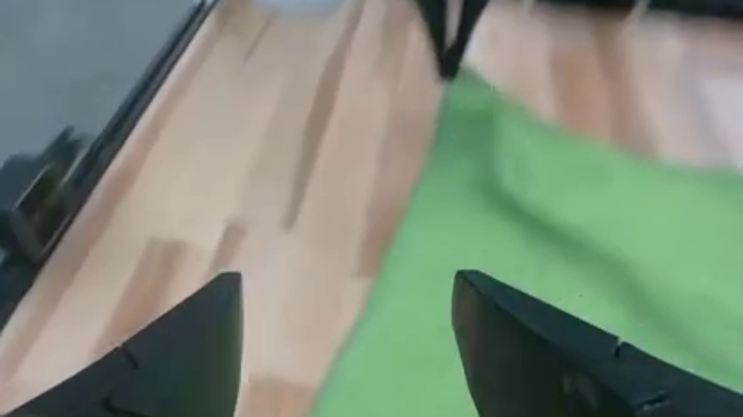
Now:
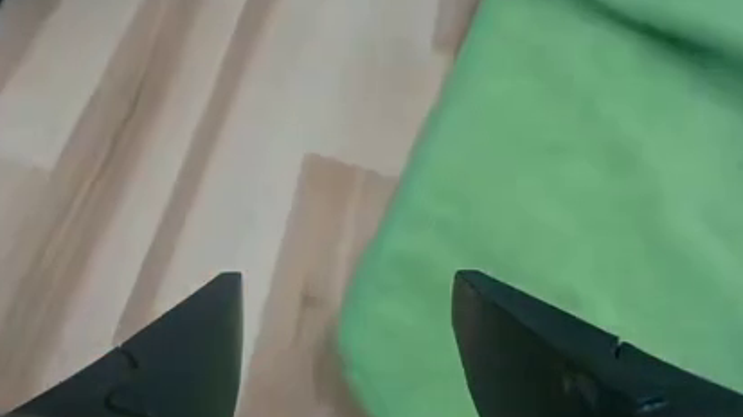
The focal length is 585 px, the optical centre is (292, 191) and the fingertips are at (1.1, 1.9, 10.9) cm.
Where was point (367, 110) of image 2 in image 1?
[299, 333]
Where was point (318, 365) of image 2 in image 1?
out of view
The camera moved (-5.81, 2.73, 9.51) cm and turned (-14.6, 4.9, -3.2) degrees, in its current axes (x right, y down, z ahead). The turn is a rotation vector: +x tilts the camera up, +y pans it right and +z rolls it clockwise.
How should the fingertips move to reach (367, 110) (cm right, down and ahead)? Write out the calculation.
Match in image 1: (299, 333)
Lens distortion: small
Without the rotation = (299, 333) rotated by (14.6, -4.9, 3.2) degrees = (246, 180)
Shift in x = 246 - 367 = -121 px
Pixels from centre = 246 - 292 = -46 px
Depth = (focal length * move right - pixels from centre * move ahead) / shift = (585 * (-5.81) - (-46) * 9.51) / (-121) = (-3398.85 - (-437.46)) / (-121) = -2961.39 / (-121) = 24.5 cm
Right of the camera = (x - centre x) * depth / focal length = (367 - 292) * 24.5 / 585 = 3.1 cm
Down from the camera = (y - centre y) * depth / focal length = (110 - 191) * 24.5 / 585 = -3.4 cm
Offset = (right, down, depth) - fingertips = (3.1, -3.4, 24.5) - (1.1, 1.9, 10.9) = (2.0, -5.3, 13.6) cm
Would closing now pinch that exact spot? no
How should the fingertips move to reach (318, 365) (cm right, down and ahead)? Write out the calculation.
Match in image 1: out of view, so can't triangulate
Estimated depth: about 18.6 cm
Right of the camera = (x - centre x) * depth / focal length = (318 - 292) * 18.6 / 585 = 0.8 cm
Down from the camera = (y - centre y) * depth / focal length = (365 - 191) * 18.6 / 585 = 5.5 cm
Offset = (right, down, depth) - fingertips = (0.8, 5.5, 18.6) - (1.1, 1.9, 10.9) = (-0.3, 3.6, 7.7) cm
Would closing now pinch that exact spot? no
